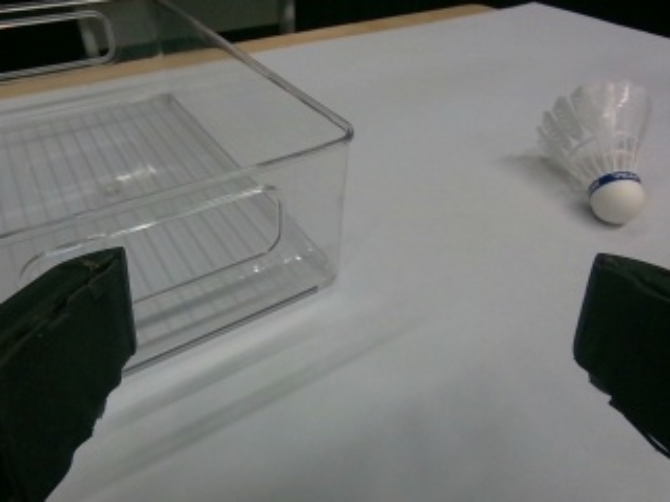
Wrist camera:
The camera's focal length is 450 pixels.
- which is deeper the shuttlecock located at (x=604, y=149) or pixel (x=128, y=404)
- My answer is the shuttlecock located at (x=604, y=149).
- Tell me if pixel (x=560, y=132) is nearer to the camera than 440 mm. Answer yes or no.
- yes
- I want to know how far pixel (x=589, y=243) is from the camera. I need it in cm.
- Close to 25.2 cm.
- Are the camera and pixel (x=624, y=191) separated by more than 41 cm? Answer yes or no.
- no
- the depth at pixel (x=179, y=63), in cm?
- About 32.4 cm.
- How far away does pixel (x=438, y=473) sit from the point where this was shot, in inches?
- The depth is 6.1 in.
